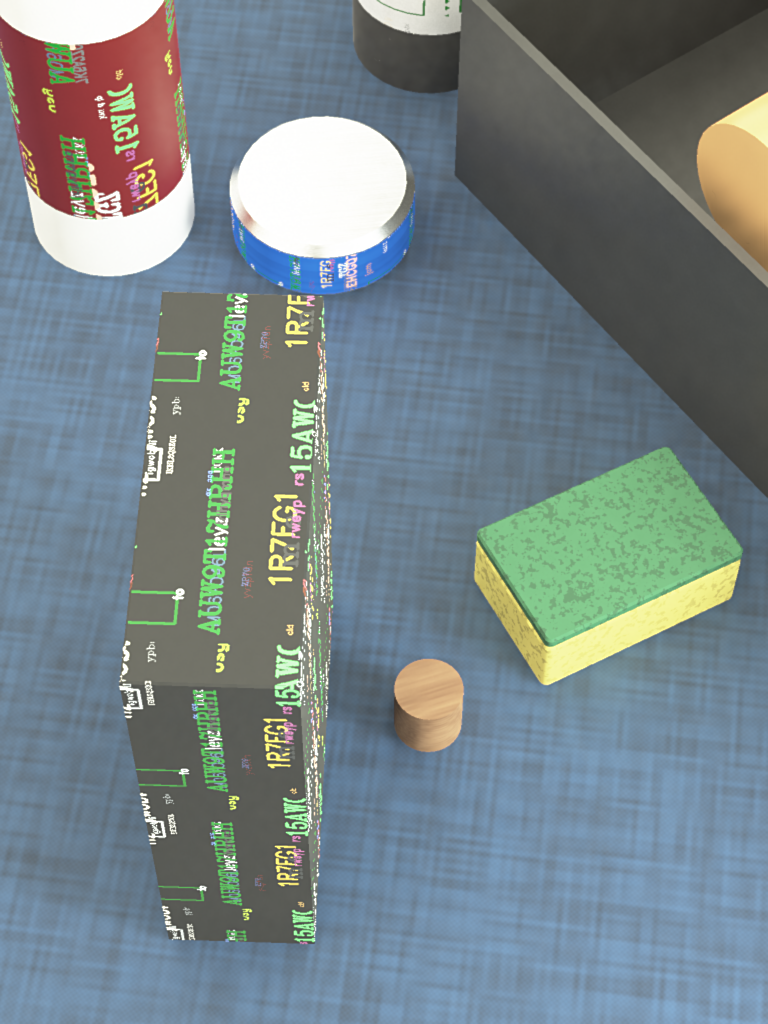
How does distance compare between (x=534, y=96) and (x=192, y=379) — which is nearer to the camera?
(x=192, y=379)

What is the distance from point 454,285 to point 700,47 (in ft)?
0.635

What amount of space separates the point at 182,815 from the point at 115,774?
0.452ft

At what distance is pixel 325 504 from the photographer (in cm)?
87.1

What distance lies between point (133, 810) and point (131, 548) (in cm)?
12.4

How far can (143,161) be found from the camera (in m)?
1.014

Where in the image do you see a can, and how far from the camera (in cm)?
[322,205], 104.8 cm

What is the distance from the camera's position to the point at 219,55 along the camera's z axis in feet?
3.763

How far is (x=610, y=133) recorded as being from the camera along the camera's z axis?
0.959 metres

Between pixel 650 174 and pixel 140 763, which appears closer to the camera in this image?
pixel 140 763

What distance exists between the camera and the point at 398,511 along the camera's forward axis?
1.000m

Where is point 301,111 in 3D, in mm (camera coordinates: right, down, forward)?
(-40, -195, 1127)

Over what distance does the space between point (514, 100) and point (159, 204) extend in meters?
0.167

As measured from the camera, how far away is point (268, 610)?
0.734m

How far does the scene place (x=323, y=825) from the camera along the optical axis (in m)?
0.918

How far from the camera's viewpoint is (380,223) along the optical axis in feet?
3.420

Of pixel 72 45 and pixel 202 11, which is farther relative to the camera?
pixel 202 11

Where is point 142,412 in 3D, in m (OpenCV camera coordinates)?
(-0.107, -0.044, 1.028)

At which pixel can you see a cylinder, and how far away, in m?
(428, 705), 0.917 m
